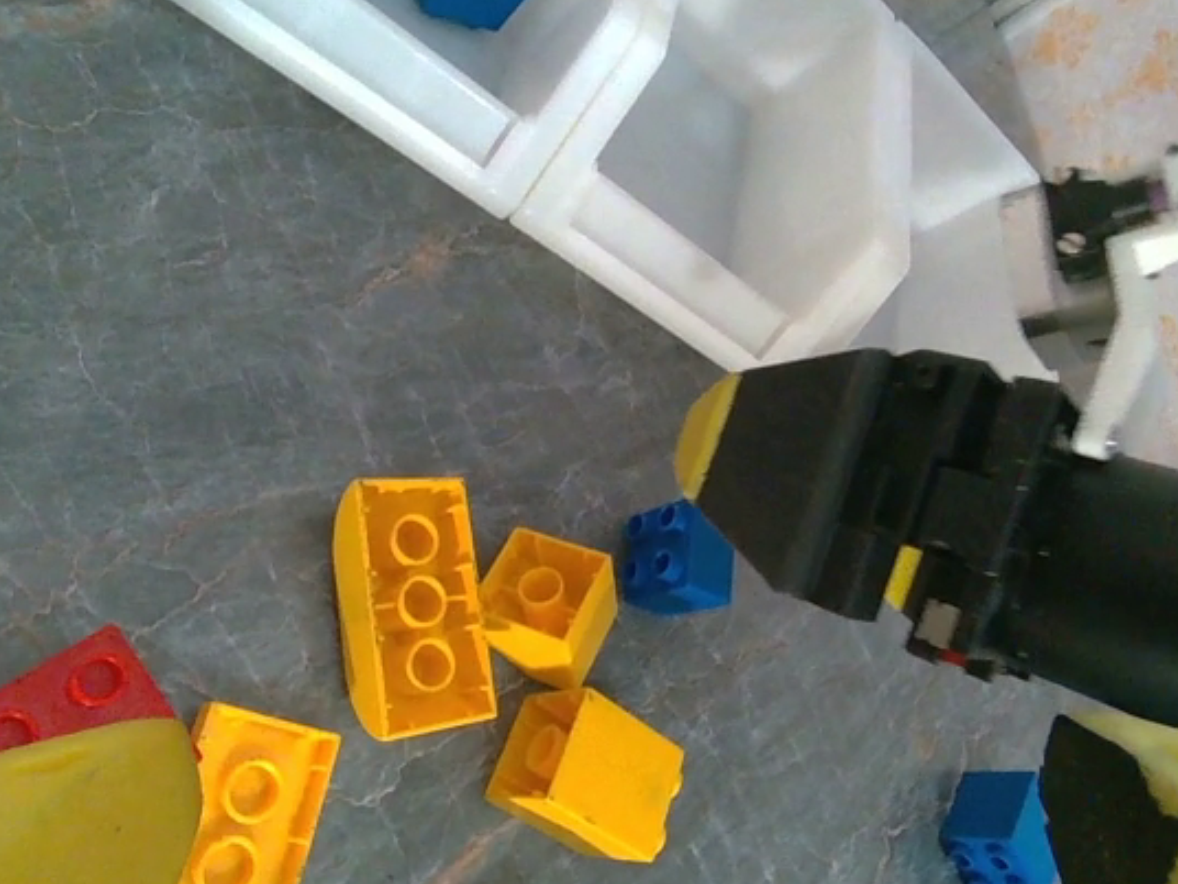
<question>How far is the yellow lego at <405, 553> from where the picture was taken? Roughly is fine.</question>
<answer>22 cm.</answer>
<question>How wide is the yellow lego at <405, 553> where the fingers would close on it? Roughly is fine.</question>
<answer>4 cm.</answer>
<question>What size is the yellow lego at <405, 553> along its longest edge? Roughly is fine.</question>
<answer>6 cm.</answer>
